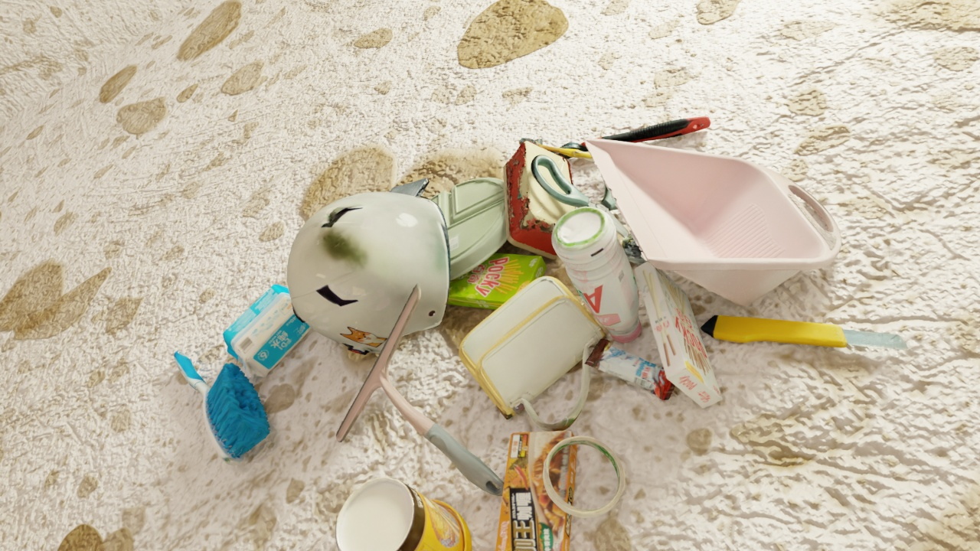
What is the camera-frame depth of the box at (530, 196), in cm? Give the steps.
Edges: (536, 144), (544, 256)
True span parallel to the image plane: about 15.9 cm
Span in pixels = sqrt((544 - 536)^2 + (256 - 144)^2) = 112 px
Focal length: about 700 px
Depth = focal length * true span / span in pixels = 700 * 15.9 / 112 = 99.4 cm
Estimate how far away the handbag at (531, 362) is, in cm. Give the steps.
Edges: (489, 314), (575, 419)
True span parallel to the image plane: about 16.6 cm
Span in pixels = sqrt((575 - 489)^2 + (419 - 314)^2) = 136 px
Depth = focal length * true span / span in pixels = 700 * 16.6 / 136 = 85.4 cm
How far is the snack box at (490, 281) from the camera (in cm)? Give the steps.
Edges: (455, 305), (537, 255)
True span parallel to the image plane: about 13.6 cm
Span in pixels = sqrt((537 - 455)^2 + (305 - 255)^2) = 96 px
Depth = focal length * true span / span in pixels = 700 * 13.6 / 96 = 99.2 cm
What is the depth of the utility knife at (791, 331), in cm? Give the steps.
Edges: (700, 326), (903, 339)
True span parallel to the image plane: about 22.0 cm
Span in pixels = sqrt((903 - 700)^2 + (339 - 326)^2) = 203 px
Depth = focal length * true span / span in pixels = 700 * 22.0 / 203 = 75.9 cm
